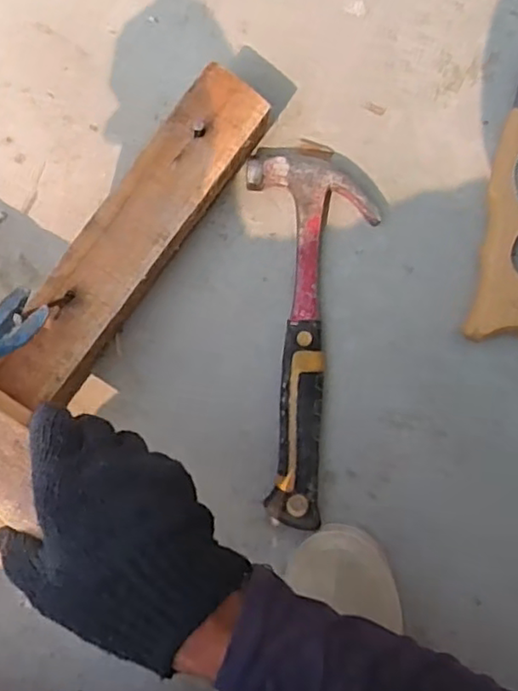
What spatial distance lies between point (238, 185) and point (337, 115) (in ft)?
0.305

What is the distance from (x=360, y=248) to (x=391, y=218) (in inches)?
1.33

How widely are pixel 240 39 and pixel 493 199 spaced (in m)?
0.231

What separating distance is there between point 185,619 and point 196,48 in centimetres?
40.7

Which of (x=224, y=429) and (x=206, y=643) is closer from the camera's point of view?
(x=206, y=643)

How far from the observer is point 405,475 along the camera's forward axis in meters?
0.501

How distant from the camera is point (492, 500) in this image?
495mm

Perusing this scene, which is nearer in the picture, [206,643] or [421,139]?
[206,643]

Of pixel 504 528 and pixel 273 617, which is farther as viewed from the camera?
pixel 504 528

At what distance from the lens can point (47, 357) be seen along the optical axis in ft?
1.391

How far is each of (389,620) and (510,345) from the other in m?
0.224

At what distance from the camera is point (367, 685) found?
29.9 centimetres

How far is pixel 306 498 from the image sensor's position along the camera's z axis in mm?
470

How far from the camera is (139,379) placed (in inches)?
19.60

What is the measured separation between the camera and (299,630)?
30.8 cm

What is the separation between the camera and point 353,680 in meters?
0.300

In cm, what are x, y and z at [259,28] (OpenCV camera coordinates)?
(0.1, -24.7, 48.2)

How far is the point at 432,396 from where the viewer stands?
49.3 centimetres

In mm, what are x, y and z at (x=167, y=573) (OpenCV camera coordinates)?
(-45, 111, 307)

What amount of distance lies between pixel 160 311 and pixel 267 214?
0.114 m

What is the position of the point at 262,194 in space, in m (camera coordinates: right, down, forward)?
(0.003, -0.118, 0.487)
